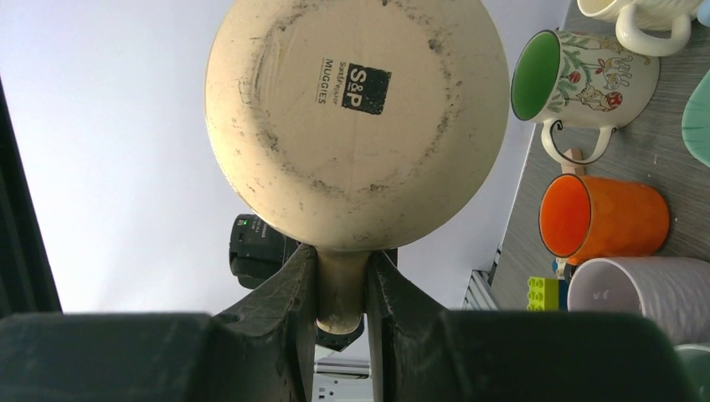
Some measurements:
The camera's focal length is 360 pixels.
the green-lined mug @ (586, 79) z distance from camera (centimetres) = 37.1
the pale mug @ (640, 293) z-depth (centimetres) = 27.9
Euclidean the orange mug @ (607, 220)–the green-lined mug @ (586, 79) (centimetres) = 14.8
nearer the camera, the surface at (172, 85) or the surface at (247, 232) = surface at (247, 232)
